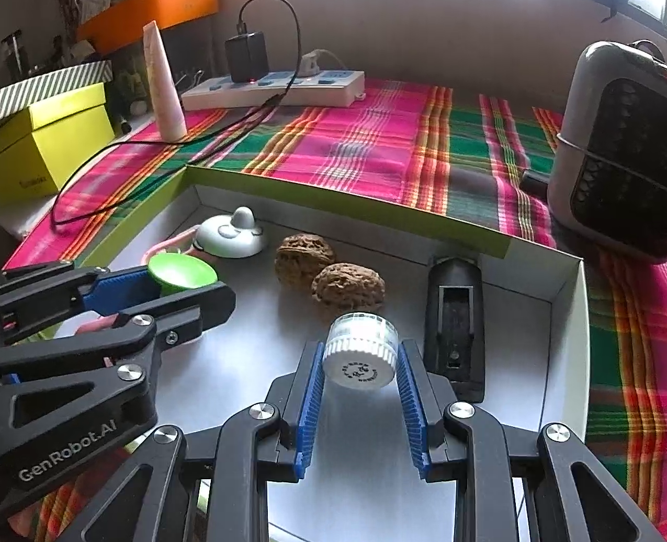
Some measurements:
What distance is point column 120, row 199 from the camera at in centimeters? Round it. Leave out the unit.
25
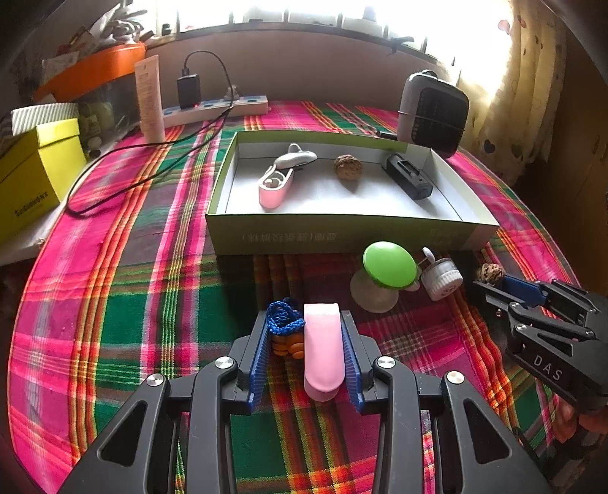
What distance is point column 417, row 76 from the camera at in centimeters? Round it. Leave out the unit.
23
